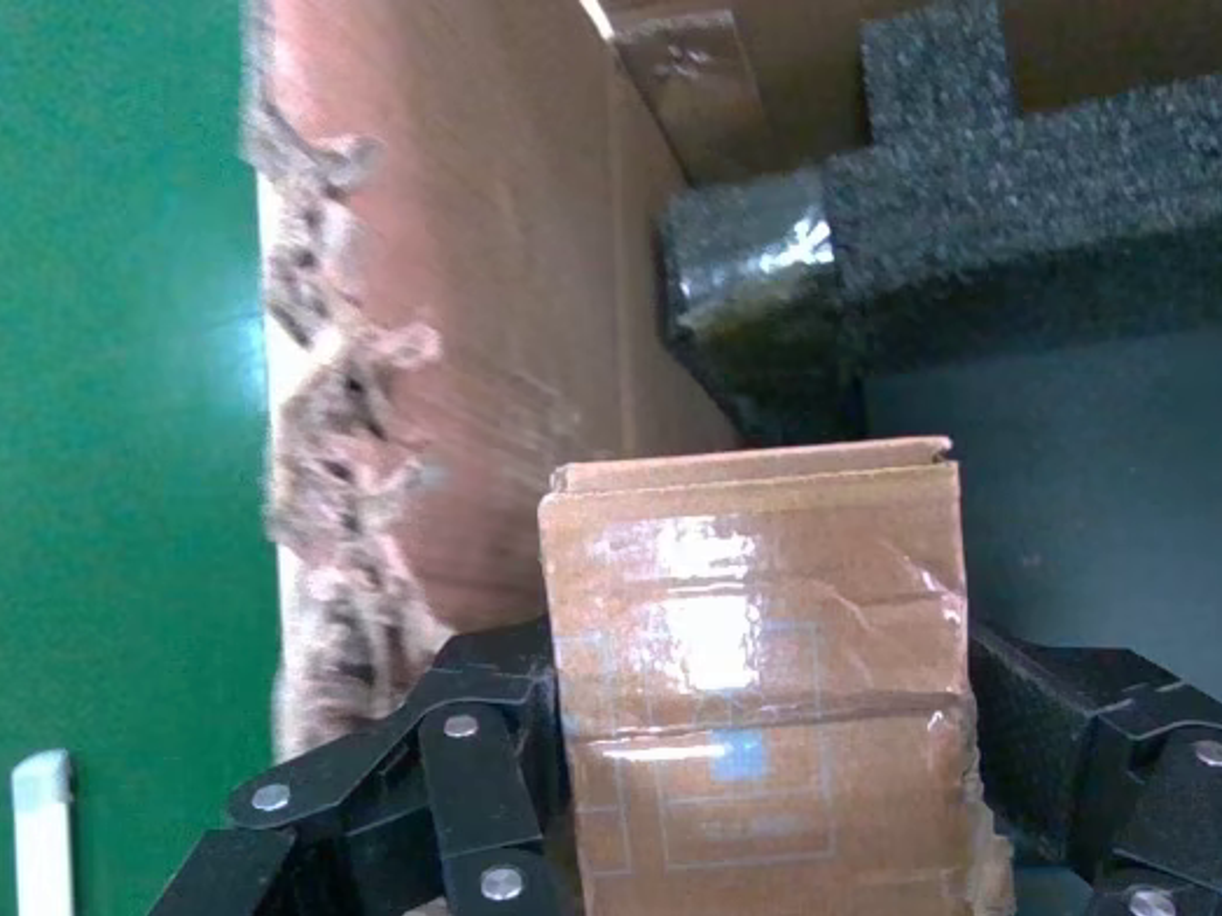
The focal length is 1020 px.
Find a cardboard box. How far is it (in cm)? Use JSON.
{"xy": [795, 858], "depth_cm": 14.2}
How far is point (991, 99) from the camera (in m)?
0.275
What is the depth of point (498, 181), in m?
0.221
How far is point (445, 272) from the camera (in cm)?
19.4
